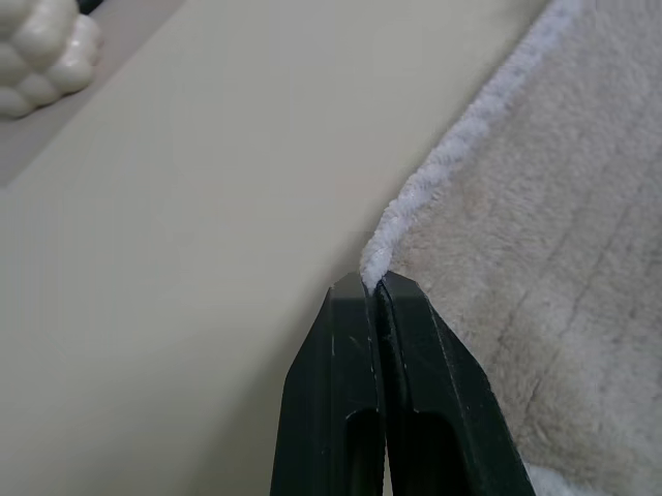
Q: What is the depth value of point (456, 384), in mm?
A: 62 mm
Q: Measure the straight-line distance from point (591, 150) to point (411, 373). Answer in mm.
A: 93 mm
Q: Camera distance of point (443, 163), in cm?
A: 10.9 cm
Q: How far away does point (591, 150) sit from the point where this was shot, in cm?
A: 11.4 cm
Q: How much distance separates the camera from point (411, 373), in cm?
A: 6.2 cm
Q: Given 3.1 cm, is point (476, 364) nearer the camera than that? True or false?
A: False
